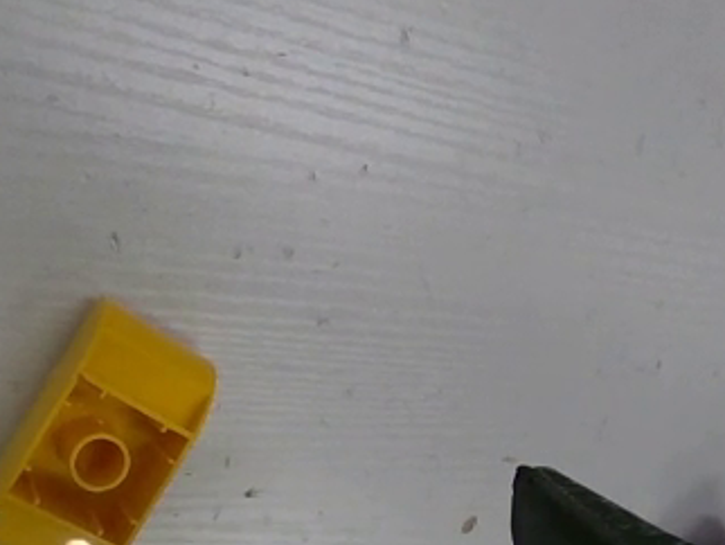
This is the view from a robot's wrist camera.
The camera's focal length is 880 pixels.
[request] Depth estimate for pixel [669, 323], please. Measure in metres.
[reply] It's 0.282 m away.
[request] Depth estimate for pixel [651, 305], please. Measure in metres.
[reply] It's 0.278 m away.
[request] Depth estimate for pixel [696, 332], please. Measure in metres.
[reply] It's 0.288 m away.
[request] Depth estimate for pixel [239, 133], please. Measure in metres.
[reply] It's 0.215 m away.
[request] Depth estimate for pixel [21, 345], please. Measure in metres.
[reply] It's 0.195 m away.
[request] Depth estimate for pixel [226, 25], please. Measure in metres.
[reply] It's 0.212 m away.
